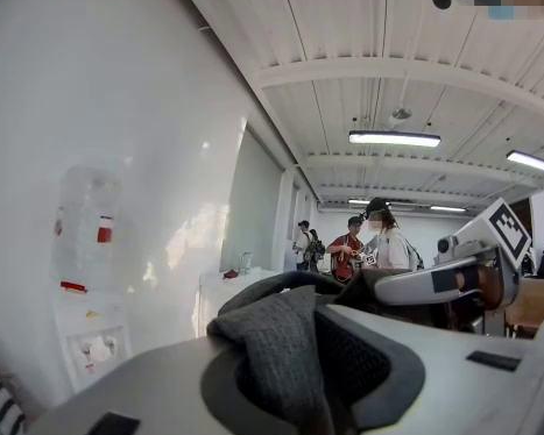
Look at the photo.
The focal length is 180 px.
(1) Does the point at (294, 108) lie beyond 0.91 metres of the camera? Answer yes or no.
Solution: Yes
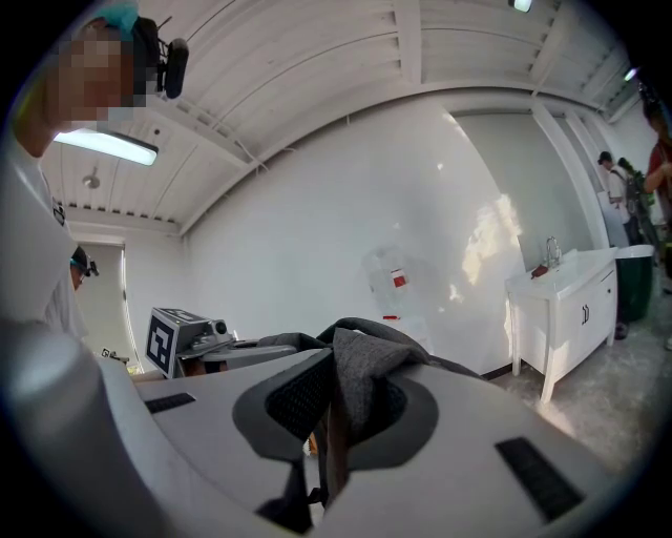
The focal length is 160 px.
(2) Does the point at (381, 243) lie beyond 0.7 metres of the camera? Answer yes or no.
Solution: Yes
